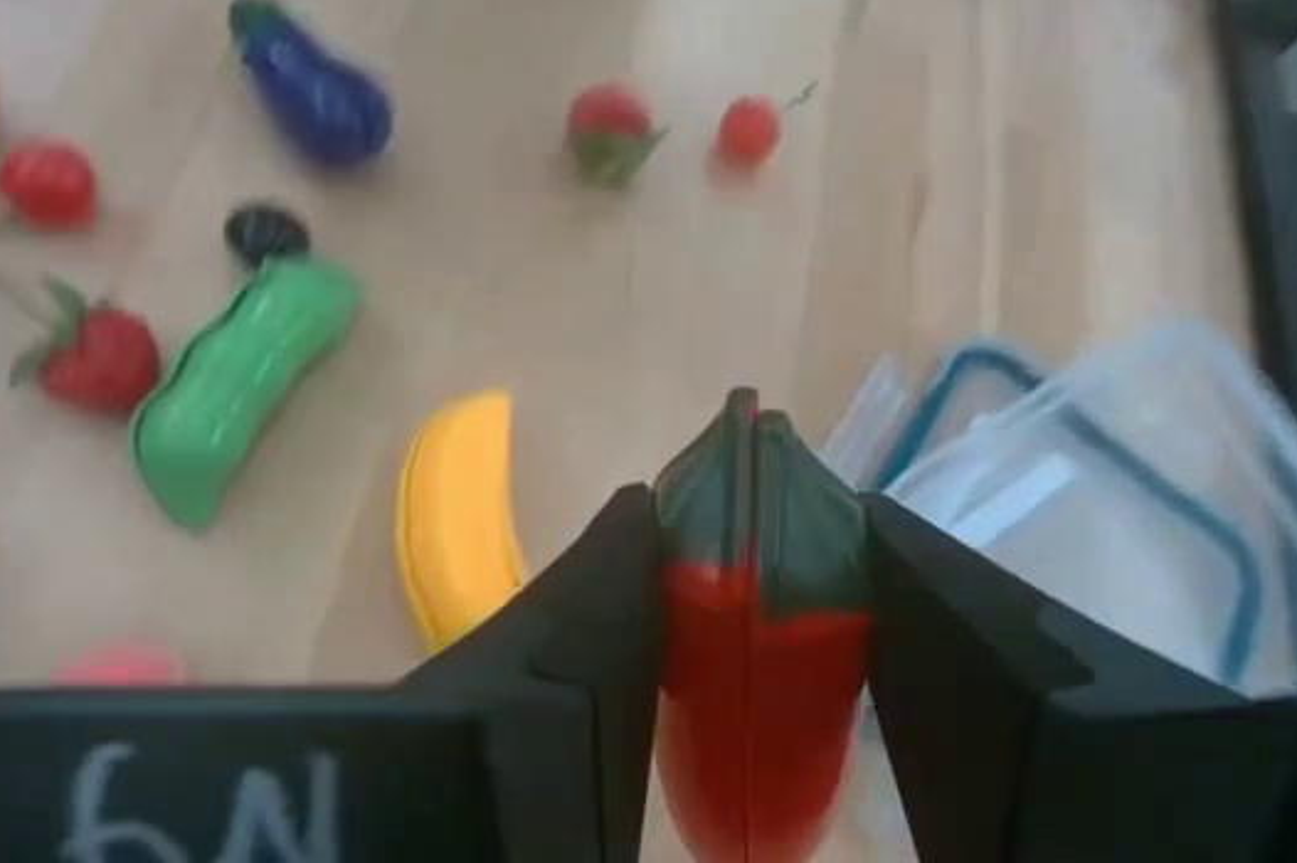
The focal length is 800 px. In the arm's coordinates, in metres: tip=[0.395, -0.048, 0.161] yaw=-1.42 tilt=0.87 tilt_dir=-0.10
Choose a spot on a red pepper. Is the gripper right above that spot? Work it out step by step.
Red pepper: pixel (740, 679)
Spot straight below the gripper: (757, 552)
Offset right in the image ≈ -0.009 m
Offset up in the image ≈ -0.020 m
Image right, in the arm's axes = (cos(yaw), sin(yaw)) = (cos(-1.42), sin(-1.42)) = (0.150, -0.989)
Image up, in the arm's axes = (-sin(yaw), cos(yaw)) = (0.989, 0.150)
Move = offset right * image right + offset up * image up = -0.009 * (0.150, -0.989) + (-0.020) * (0.989, 0.150) = (-0.021, 0.006) m
New position = tip + move = (0.395, -0.048) + (-0.021, 0.006) = (0.374, -0.042) m
Length of the move = sqrt((-0.021)^2 + 0.006^2) = 0.022 m
Lined up (within 0.02 m)? 0.022 >= 0.02, so no
